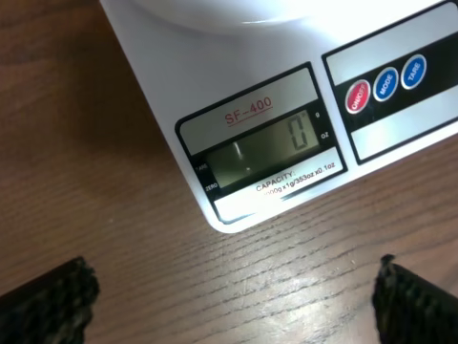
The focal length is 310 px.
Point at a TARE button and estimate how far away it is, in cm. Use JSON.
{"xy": [416, 66], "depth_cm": 14.4}
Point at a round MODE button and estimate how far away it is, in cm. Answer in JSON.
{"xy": [359, 94], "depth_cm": 14.5}
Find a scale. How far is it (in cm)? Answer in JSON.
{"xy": [303, 90], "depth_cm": 14.1}
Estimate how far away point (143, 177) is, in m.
0.163
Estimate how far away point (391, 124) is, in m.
0.150
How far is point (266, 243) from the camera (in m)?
0.171
